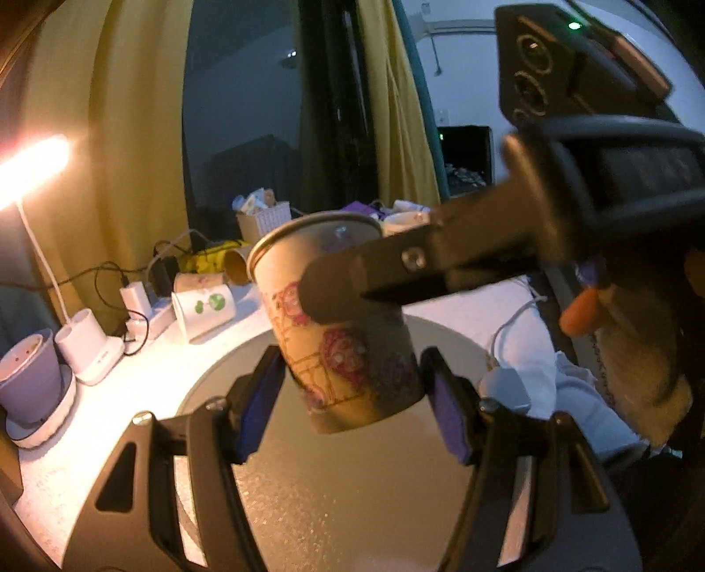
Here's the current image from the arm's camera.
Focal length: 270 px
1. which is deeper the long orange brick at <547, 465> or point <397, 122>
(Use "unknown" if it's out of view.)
unknown
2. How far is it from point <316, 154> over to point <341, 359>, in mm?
1242 millimetres
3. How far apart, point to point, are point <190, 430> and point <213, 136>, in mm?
761 millimetres
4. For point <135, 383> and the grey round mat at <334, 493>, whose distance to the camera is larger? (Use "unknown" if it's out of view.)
Point <135, 383>
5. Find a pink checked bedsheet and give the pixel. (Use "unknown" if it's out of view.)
unknown
